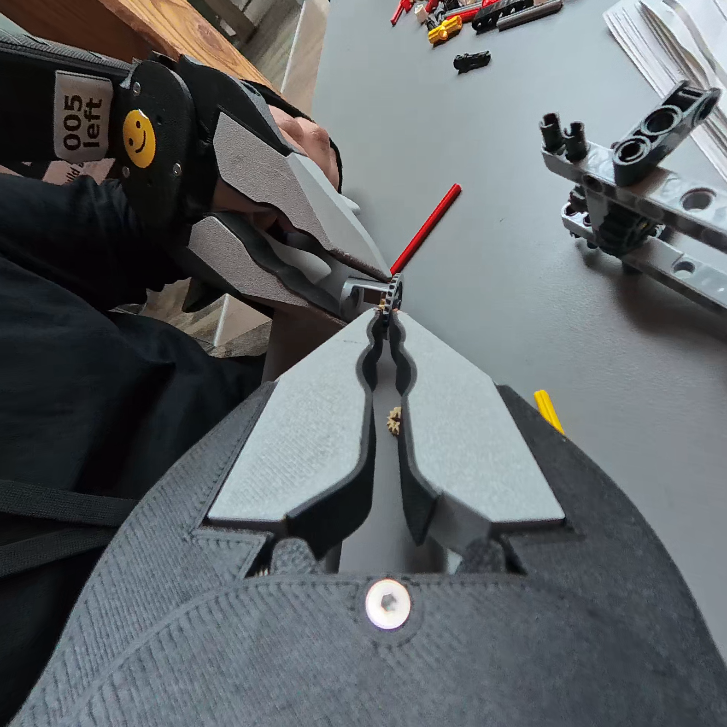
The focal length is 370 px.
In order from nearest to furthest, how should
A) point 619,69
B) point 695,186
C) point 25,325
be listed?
1. point 695,186
2. point 619,69
3. point 25,325

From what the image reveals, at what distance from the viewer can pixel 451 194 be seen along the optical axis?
188 mm

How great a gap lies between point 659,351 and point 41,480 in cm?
30.7

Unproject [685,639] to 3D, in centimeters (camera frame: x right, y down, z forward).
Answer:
(4.4, 3.7, 4.9)

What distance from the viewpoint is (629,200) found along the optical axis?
0.283 feet

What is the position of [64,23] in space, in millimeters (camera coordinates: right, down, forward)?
(-521, -597, 664)

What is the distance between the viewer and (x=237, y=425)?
0.086m

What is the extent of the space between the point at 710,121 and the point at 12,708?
0.386 meters

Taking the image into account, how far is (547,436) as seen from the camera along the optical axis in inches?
3.11

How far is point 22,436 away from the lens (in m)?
0.228

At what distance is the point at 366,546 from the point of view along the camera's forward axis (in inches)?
6.39

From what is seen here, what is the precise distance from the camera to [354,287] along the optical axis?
15.4cm

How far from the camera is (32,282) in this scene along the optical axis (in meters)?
0.283

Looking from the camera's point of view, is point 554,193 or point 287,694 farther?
point 554,193

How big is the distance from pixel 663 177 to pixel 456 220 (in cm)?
11.2

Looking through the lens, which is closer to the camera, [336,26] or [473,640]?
[473,640]

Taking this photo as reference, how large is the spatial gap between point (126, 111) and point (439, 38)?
206 mm

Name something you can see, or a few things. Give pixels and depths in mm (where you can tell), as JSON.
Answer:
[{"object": "thin red plastic axle", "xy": [425, 227], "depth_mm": 193}, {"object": "short yellow axle", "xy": [548, 409]}]
